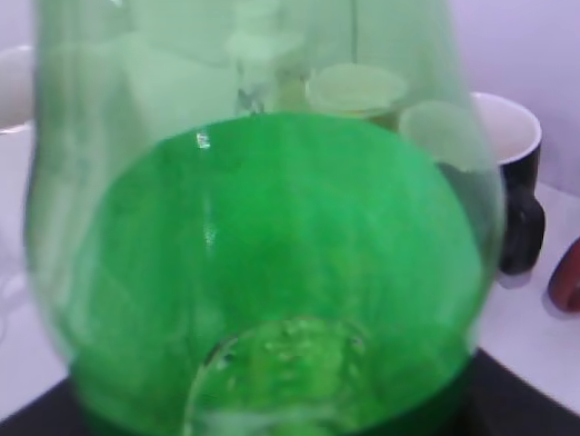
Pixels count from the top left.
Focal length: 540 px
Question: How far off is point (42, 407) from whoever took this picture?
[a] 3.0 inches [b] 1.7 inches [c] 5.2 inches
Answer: [a] 3.0 inches

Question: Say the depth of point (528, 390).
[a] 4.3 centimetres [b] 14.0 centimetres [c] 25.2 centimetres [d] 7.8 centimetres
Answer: [d] 7.8 centimetres

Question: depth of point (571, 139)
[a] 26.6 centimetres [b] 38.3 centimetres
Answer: [b] 38.3 centimetres

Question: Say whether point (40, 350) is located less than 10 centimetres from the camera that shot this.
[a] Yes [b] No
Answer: [b] No

